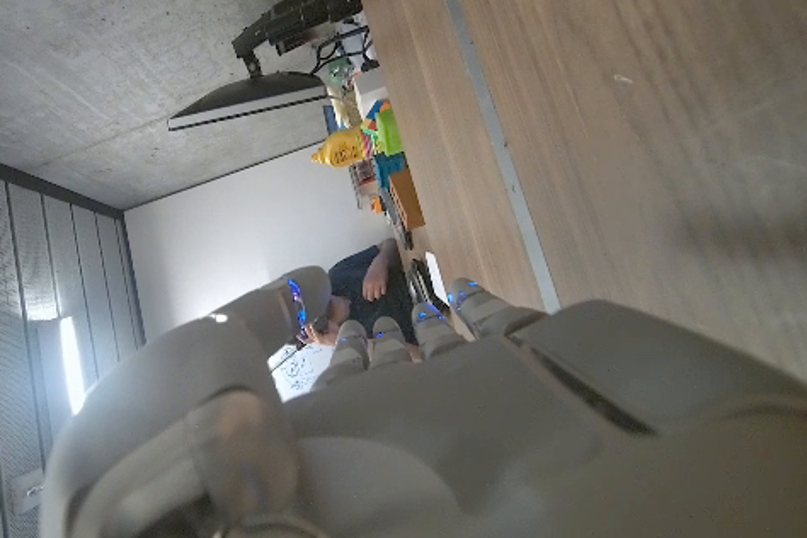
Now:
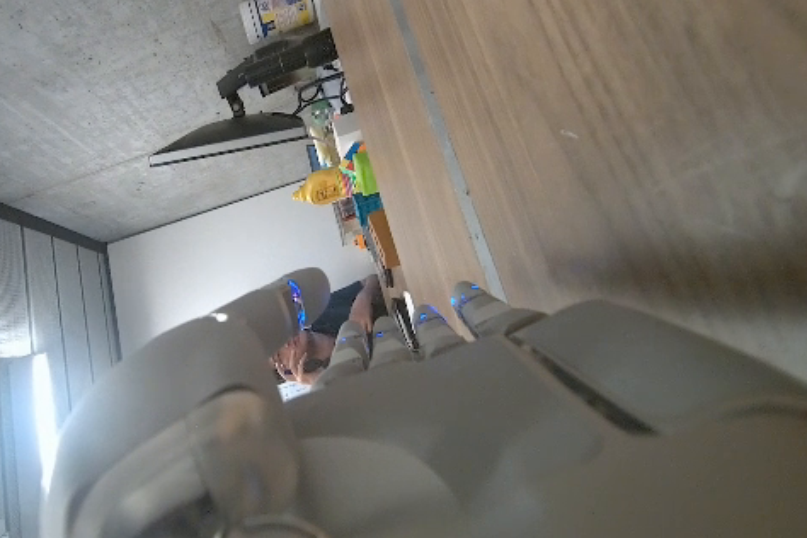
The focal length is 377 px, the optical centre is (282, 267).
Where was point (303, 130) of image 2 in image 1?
[322, 89]
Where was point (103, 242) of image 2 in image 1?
[120, 209]
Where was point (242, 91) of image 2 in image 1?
[258, 49]
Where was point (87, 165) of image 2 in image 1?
[103, 131]
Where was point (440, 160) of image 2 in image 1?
[476, 114]
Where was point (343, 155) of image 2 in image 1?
[364, 115]
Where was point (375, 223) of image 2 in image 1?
[397, 184]
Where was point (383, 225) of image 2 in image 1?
[407, 184]
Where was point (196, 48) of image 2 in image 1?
[209, 5]
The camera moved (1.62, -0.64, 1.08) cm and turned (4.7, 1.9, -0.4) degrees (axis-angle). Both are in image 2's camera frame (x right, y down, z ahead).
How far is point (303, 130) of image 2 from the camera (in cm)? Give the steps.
Match in image 1: (322, 89)
Lens distortion: small, but non-square pixels can throw off triangulation
Estimated depth ≈ 85.0 cm
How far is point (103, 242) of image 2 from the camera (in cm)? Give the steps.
Match in image 1: (120, 209)
Lens distortion: small
Without the rotation = (120, 209) rotated by (-4.7, -1.9, 0.4) degrees = (107, 239)
Parallax in x = 107 − 103 = 4 px, too small to triangulate
Estimated depth ≈ 253.6 cm
